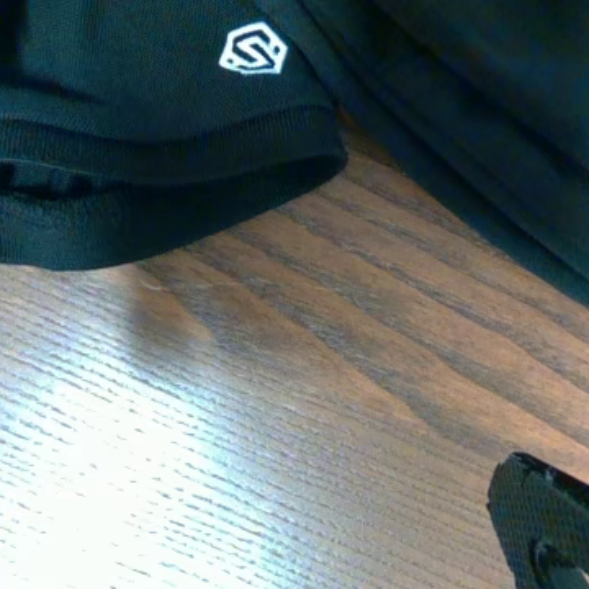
(1) Would the right arm have the shorter reach to the black garment at 568,115, if arms stood at the photo's left and right edges?
Solution: yes
(2) If the photo were rotated a quarter turn counterclockwise, would the black garment at 568,115 end up nearer the bottom or top?
Solution: top
